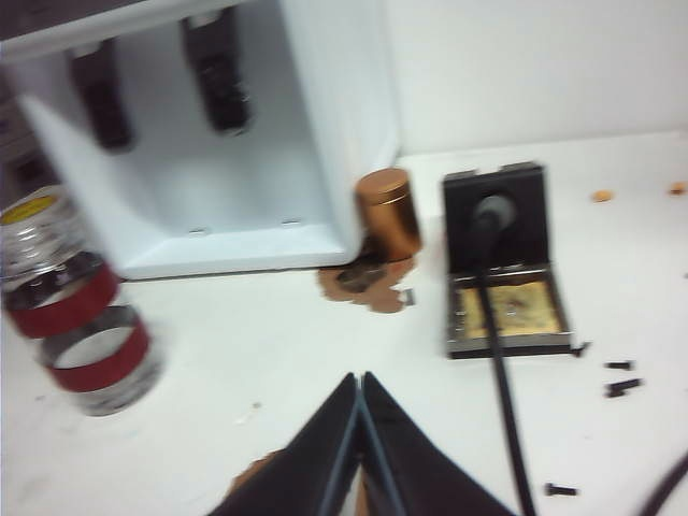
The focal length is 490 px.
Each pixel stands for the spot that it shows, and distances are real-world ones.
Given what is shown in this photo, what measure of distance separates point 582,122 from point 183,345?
440 mm

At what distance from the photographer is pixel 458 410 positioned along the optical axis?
0.26 metres

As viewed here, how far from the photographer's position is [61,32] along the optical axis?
32.1cm

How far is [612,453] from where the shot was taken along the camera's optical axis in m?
0.23

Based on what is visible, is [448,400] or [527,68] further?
[527,68]

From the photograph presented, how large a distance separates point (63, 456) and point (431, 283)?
0.27 m

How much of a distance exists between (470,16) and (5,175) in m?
1.68

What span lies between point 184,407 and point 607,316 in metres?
0.27

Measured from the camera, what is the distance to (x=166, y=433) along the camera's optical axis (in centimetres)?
29.9

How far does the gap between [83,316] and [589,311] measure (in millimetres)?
307

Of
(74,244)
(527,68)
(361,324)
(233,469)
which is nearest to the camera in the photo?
(233,469)

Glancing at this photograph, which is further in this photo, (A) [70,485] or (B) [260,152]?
(B) [260,152]

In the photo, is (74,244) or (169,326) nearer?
(74,244)

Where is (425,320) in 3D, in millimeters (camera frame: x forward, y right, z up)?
(328, 51, -43)

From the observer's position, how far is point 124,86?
1.266ft

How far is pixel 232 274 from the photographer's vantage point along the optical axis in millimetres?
435

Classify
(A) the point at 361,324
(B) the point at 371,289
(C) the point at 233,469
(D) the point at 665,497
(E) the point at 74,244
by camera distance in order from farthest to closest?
1. (B) the point at 371,289
2. (A) the point at 361,324
3. (E) the point at 74,244
4. (C) the point at 233,469
5. (D) the point at 665,497

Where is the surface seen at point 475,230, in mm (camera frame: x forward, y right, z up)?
(316, 81, 17)

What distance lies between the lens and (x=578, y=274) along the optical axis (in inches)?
13.15

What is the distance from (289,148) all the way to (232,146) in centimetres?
4.9

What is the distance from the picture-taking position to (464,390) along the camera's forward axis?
274mm

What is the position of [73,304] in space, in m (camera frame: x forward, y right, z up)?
(0.287, -0.162, -0.028)

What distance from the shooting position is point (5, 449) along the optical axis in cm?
32.2
